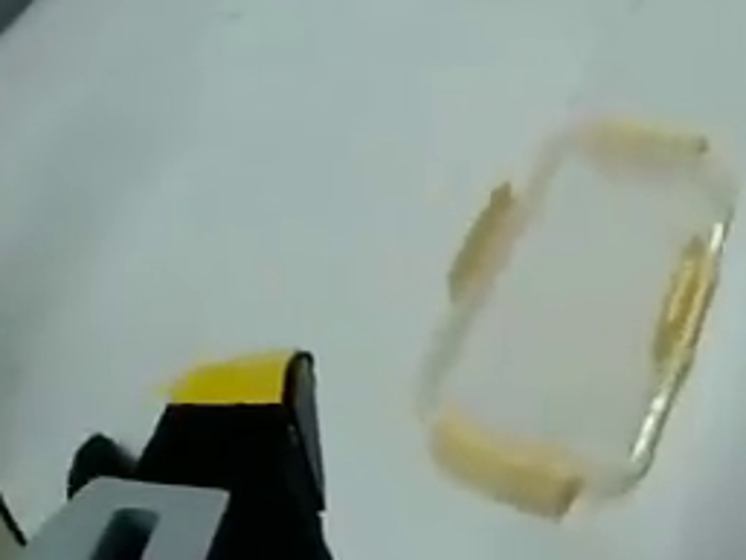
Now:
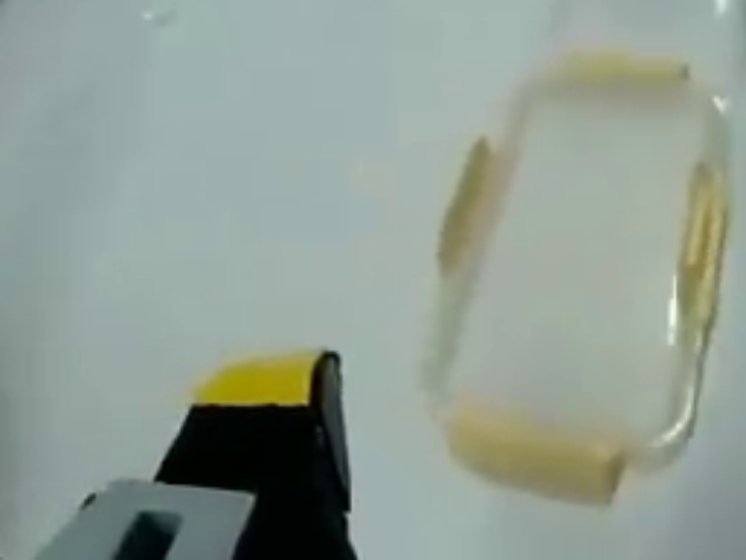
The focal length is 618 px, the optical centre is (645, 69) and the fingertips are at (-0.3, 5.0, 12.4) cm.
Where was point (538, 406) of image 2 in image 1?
[512, 425]
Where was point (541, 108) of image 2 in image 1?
[567, 161]
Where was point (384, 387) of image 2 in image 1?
[381, 388]
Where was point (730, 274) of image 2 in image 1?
[711, 333]
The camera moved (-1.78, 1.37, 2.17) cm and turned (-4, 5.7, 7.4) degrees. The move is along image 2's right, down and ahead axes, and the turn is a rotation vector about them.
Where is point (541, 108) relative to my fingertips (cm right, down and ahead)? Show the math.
Match in image 1: (567, 161)
Lens distortion: small
Without the rotation = (567, 161) rotated by (4, -5.7, -7.4) degrees = (515, 132)
Disparity in x = 515 - 541 = -26 px
Pixels from centre = 515 - 645 = -130 px
Depth = (focal length × move right - pixels from centre × move ahead) / disparity = (618 × (-1.78) - (-130) × 2.17) / (-26) = (-1100.04 - (-282.1)) / (-26) = -817.94 / (-26) = 31.5 cm
Right of the camera = (x - centre x) × depth / focal length = (541 - 645) × 31.5 / 618 = -5.3 cm
Down from the camera = (y - centre y) × depth / focal length = (108 - 69) × 31.5 / 618 = 2.0 cm
Offset = (right, down, depth) - fingertips = (-5.3, 2.0, 31.5) - (-0.3, 5.0, 12.4) = (-5.0, -3.0, 19.1) cm
Would the fingertips close on that exact spot? no
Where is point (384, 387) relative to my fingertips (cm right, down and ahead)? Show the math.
Match in image 1: (381, 388)
Lens distortion: too large to triangulate
Estimated depth ≈ 21.6 cm
Right of the camera ≈ -10.9 cm
Down from the camera ≈ 13.3 cm
Offset = (right, down, depth) - fingertips = (-10.9, 13.3, 21.6) - (-0.3, 5.0, 12.4) = (-10.6, 8.3, 9.2) cm
Would the fingertips close on that exact spot? no
